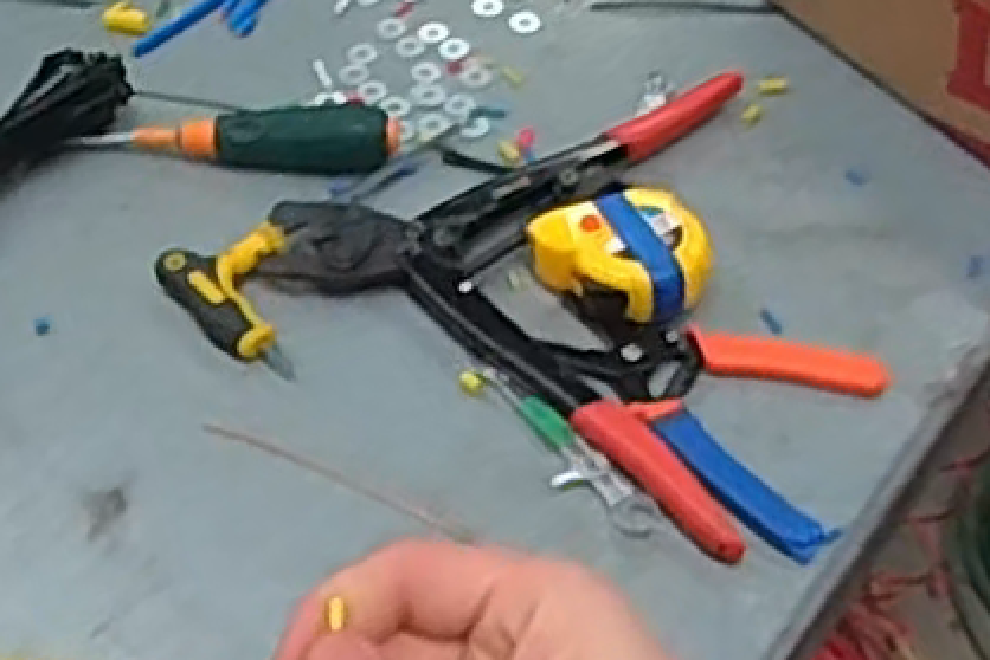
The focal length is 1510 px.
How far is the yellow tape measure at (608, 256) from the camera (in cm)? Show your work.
Opposite edges: (527, 251), (713, 251)
Real size ≈ 8.5 cm
Apparent size = 713 − 527 = 186 px
Distance = focal length × real size / apparent size = 1510 × 8.5 / 186 = 69.0 cm
